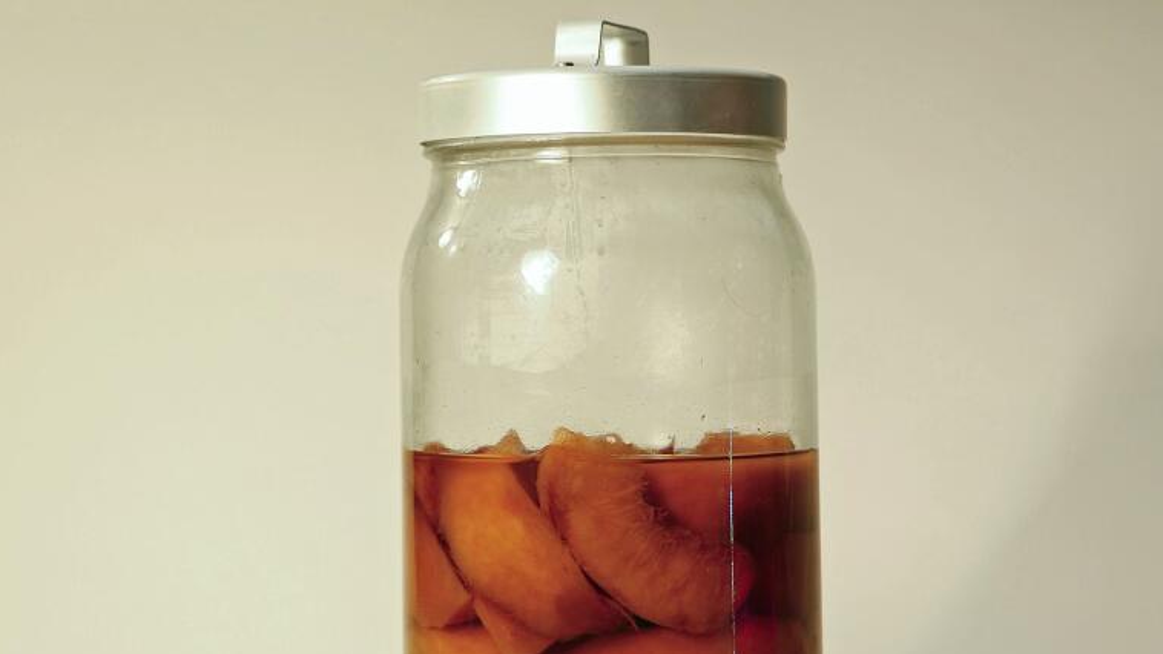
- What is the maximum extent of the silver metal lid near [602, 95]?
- 10.0 centimetres
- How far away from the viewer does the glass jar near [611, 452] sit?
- 84.6 centimetres
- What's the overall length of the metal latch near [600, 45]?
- 2.6 centimetres
